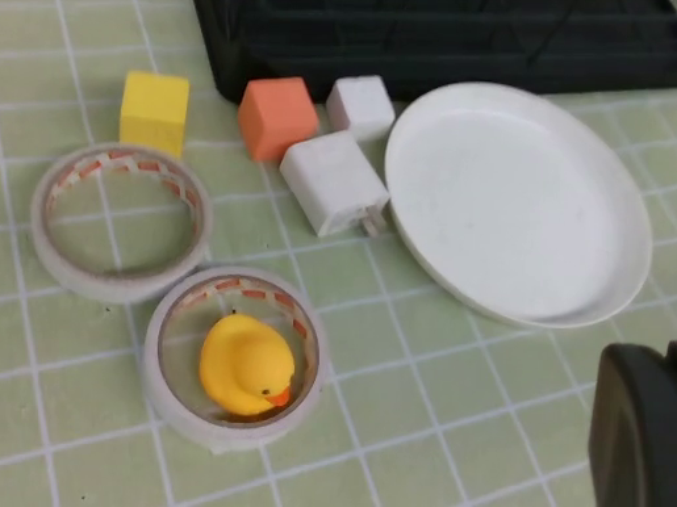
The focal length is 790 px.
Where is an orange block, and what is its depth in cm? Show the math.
Position in the image: (276, 116)
Endpoints: (275, 78), (280, 158)
Span in pixels = sqrt((280 - 275)**2 + (158 - 78)**2) = 80 px
True span ~ 4.9 cm
Distance from the camera = focal length * true span / span in pixels = 790 * 4.9 / 80 = 48.4 cm
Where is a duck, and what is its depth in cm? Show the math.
Position in the image: (246, 363)
Endpoints: (239, 414), (255, 318)
Span in pixels = sqrt((255 - 239)**2 + (414 - 318)**2) = 97 px
True span ~ 4.7 cm
Distance from the camera = focal length * true span / span in pixels = 790 * 4.7 / 97 = 38.3 cm
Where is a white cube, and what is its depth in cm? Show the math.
Position in the image: (337, 188)
Endpoints: (309, 139), (358, 223)
Span in pixels = sqrt((358 - 309)**2 + (223 - 139)**2) = 97 px
True span ~ 5.8 cm
Distance from the camera = focal length * true span / span in pixels = 790 * 5.8 / 97 = 47.2 cm
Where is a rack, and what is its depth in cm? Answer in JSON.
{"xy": [551, 0], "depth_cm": 66.8}
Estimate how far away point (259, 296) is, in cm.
43.1
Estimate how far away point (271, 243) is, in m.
0.458
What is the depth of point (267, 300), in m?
0.431
